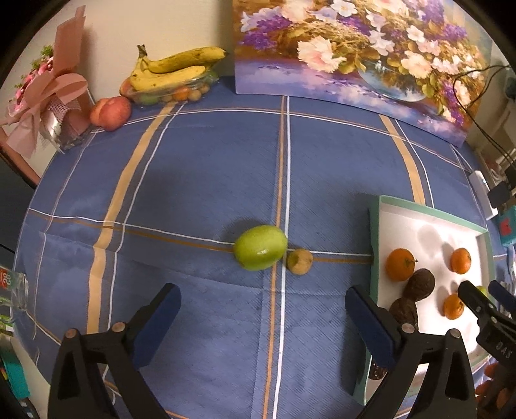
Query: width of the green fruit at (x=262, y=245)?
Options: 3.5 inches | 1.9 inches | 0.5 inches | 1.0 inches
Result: 1.9 inches
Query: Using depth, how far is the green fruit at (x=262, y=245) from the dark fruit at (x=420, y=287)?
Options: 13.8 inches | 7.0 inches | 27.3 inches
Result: 7.0 inches
